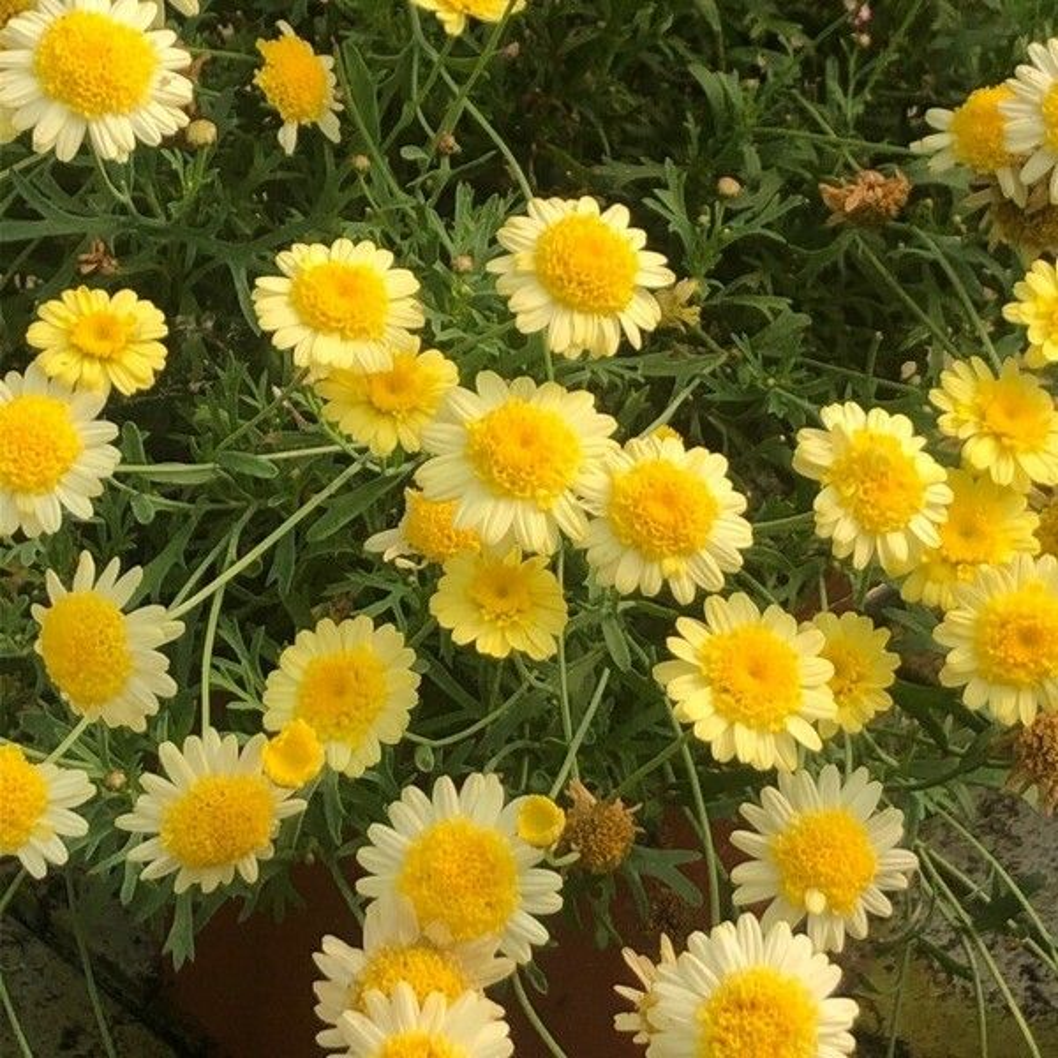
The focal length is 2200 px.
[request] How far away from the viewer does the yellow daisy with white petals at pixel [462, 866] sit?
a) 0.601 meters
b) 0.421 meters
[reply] b) 0.421 meters
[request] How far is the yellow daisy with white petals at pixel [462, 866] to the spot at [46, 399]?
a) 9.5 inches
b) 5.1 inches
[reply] b) 5.1 inches
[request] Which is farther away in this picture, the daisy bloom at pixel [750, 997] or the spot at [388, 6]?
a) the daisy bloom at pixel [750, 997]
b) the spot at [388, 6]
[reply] b) the spot at [388, 6]
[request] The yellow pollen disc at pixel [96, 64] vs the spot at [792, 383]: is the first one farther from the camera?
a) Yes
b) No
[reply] b) No
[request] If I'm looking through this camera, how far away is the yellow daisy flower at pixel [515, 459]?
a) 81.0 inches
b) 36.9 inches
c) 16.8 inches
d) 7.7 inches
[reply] c) 16.8 inches
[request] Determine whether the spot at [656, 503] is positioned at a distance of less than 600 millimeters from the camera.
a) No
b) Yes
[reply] b) Yes
